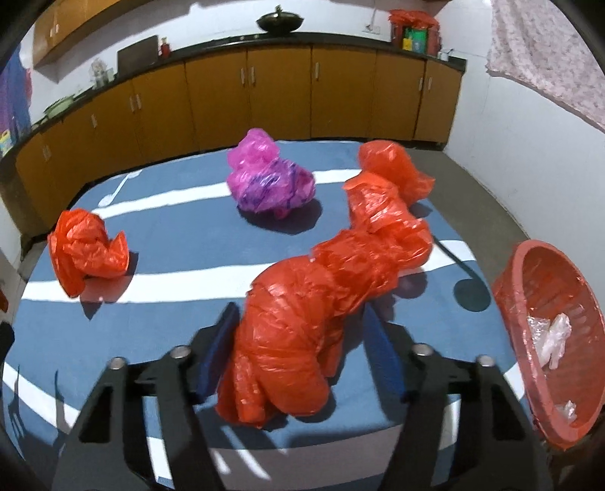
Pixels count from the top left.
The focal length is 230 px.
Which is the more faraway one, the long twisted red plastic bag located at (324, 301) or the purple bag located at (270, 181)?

the purple bag

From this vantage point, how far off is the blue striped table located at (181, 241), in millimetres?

approx. 194 mm

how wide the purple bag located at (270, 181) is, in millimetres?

approx. 58 mm

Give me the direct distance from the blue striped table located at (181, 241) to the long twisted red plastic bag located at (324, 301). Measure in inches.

approx. 6.2 in

